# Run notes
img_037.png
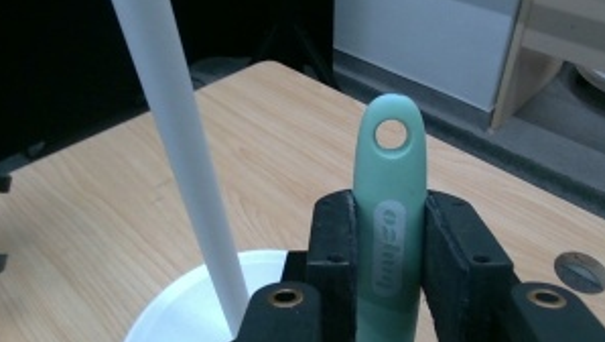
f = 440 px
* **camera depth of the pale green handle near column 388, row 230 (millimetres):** 99
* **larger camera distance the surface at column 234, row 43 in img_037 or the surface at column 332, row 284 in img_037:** surface at column 234, row 43 in img_037
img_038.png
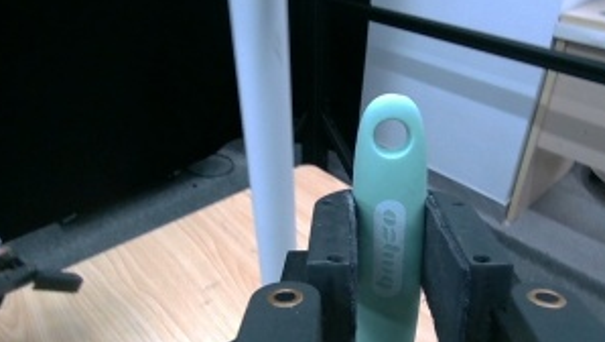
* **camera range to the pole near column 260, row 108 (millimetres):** 166
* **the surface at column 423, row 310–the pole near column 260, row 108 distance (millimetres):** 411
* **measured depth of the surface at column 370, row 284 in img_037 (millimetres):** 107
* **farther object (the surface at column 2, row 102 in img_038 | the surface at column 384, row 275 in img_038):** surface at column 2, row 102 in img_038
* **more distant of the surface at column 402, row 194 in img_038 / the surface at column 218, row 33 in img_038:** surface at column 218, row 33 in img_038
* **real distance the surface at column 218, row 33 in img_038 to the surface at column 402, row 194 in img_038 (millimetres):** 1619
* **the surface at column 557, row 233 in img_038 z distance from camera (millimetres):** 1521
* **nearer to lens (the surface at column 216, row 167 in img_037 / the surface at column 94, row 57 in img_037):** surface at column 216, row 167 in img_037
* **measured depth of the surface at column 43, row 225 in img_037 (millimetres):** 481
